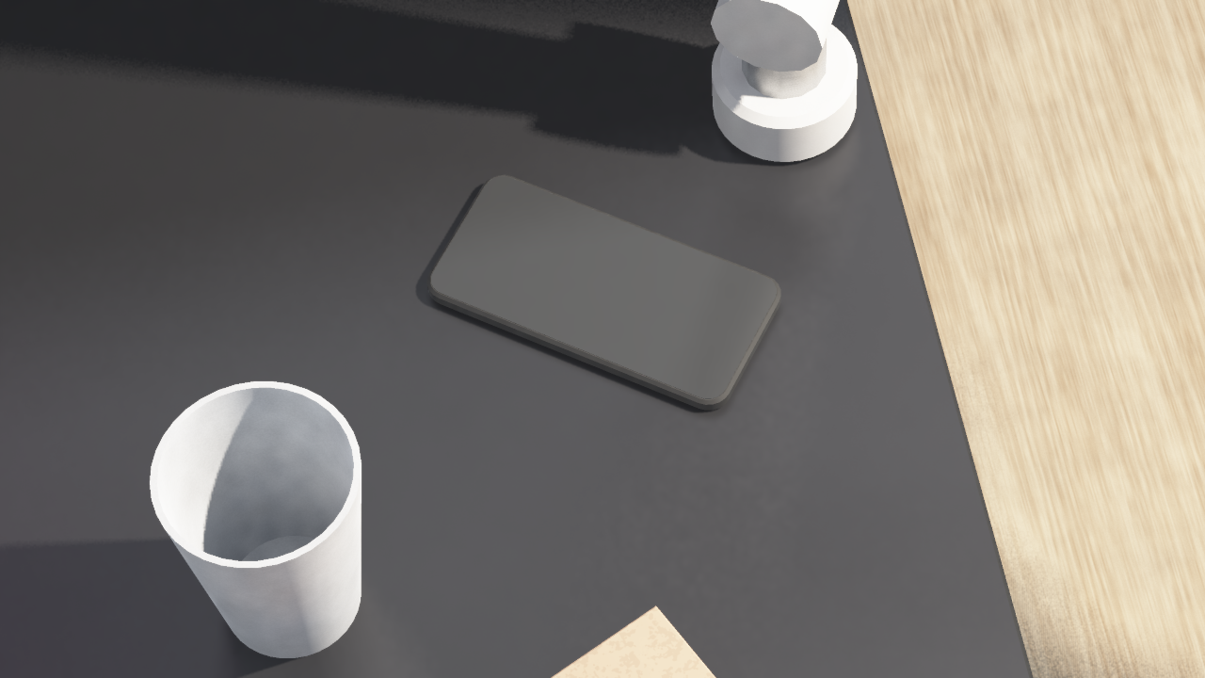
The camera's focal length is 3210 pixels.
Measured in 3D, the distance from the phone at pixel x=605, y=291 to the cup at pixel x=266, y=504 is 19 cm.
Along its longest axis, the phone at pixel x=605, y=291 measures 15 cm.
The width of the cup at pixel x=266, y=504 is 8 cm.
